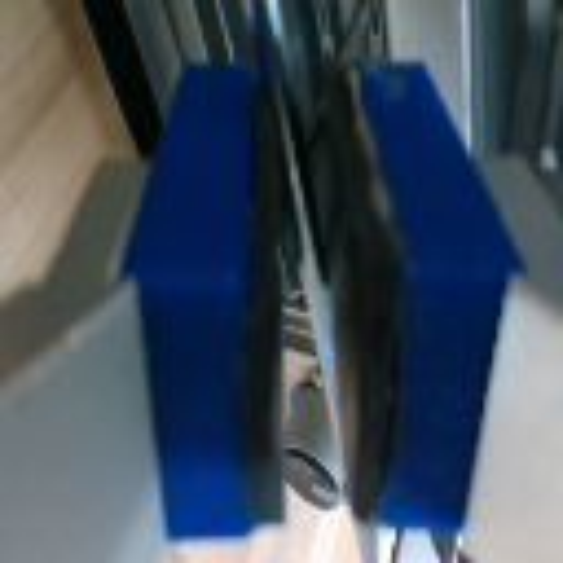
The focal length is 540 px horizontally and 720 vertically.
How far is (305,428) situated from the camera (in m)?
0.223

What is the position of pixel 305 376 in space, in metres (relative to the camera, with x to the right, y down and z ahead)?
(0.010, 0.031, 0.232)

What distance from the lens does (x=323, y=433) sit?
0.222 meters

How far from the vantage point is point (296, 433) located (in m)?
0.224

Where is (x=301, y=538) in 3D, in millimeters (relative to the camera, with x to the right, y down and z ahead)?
(13, 134, 378)

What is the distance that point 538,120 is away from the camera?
0.727ft

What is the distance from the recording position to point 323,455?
8.56 inches

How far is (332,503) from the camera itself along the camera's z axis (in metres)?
0.226

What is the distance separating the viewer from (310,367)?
22.8 centimetres

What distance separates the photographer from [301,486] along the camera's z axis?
9.13 inches

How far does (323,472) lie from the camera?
22.0 centimetres
